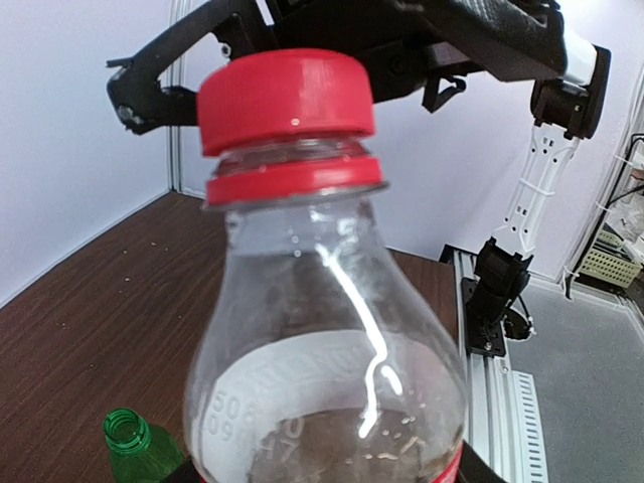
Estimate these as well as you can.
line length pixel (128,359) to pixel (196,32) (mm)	413
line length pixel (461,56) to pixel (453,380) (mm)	102
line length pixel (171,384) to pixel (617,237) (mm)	1293
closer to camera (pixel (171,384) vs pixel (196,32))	pixel (196,32)
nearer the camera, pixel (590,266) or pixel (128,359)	pixel (128,359)
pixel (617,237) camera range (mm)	868
